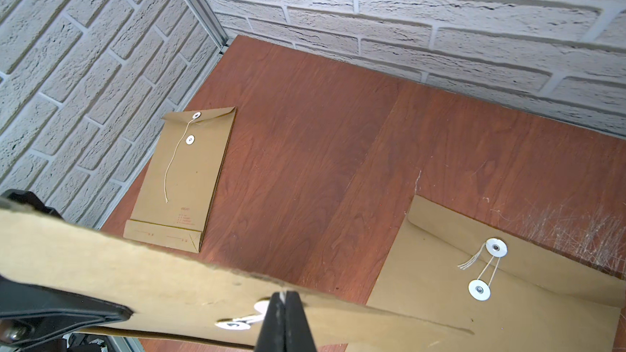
Operator: Please say if the white disc at pixel (480,291) is on the left or right of the tool.
Robot: right
Operator: What forward distance along the gripper's axis separates the fingertips from the white disc at pixel (480,291), in centimeters? Leave out the unit.
Robot: 16.9
